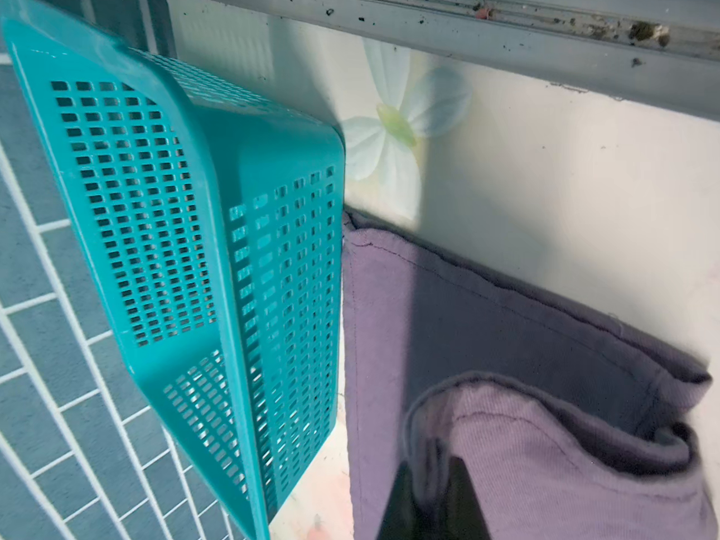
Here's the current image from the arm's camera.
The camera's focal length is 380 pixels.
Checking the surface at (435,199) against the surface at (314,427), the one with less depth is the surface at (435,199).
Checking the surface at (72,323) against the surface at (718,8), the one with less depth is the surface at (718,8).
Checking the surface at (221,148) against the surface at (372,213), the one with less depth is the surface at (221,148).
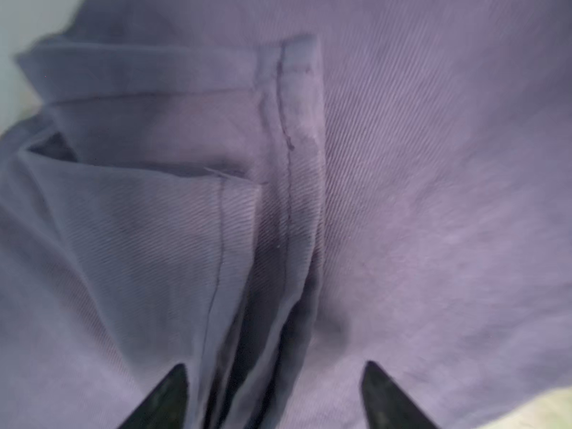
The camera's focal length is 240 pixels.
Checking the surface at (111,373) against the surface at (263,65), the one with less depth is the surface at (263,65).
